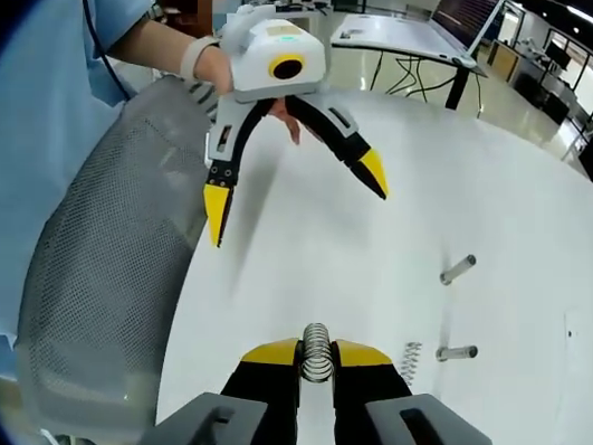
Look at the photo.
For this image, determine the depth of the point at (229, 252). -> 268 millimeters.
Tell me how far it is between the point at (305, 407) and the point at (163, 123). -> 361 millimeters.
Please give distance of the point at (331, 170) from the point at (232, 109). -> 173 millimeters.
